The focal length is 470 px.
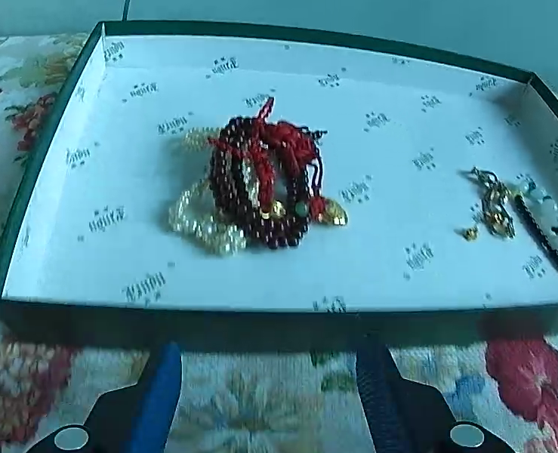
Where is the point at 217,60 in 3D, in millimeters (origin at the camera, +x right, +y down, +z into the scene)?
(-41, -113, 301)

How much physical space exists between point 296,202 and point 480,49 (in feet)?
1.04

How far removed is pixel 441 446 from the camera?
0.07m

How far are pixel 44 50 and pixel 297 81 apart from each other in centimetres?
19.5

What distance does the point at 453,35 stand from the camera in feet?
1.29

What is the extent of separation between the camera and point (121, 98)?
0.27 m

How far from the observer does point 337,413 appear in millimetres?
167

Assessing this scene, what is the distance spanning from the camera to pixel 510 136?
0.31 m

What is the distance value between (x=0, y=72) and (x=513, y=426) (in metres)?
0.38

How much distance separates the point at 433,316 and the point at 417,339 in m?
0.02

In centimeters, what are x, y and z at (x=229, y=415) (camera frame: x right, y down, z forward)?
(-1.8, 7.0, 16.0)

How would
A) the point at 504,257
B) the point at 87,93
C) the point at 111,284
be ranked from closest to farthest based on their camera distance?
the point at 111,284 < the point at 504,257 < the point at 87,93

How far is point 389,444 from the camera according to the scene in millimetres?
87

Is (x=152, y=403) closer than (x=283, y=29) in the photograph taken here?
Yes

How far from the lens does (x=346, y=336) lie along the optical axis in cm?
17.1

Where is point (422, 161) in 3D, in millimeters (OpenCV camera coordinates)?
(88, -40, 274)

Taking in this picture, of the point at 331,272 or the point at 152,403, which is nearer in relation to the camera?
the point at 152,403

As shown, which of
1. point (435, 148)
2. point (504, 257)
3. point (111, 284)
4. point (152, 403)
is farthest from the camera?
point (435, 148)

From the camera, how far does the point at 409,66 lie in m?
0.32

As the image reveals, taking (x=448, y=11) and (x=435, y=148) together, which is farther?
(x=448, y=11)

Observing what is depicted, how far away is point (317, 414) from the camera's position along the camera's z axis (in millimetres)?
165

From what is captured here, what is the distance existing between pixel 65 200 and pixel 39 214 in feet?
0.08

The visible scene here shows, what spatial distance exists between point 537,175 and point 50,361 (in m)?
0.31
